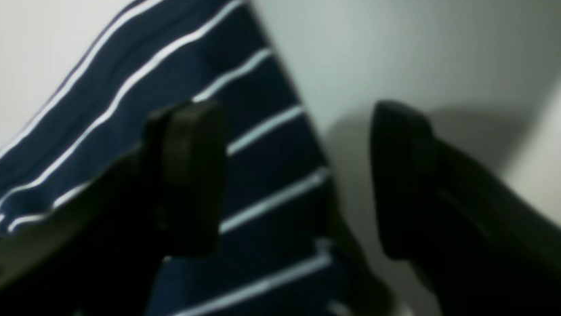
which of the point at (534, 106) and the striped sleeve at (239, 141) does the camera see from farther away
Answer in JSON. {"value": "striped sleeve at (239, 141)"}
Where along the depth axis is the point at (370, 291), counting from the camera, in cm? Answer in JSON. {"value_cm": 12.9}
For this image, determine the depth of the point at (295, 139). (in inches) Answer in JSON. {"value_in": 5.5}
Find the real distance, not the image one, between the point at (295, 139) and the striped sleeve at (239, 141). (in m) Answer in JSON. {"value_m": 0.023}
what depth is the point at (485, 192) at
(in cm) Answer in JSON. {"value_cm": 7.1}
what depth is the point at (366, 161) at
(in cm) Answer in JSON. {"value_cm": 13.1}
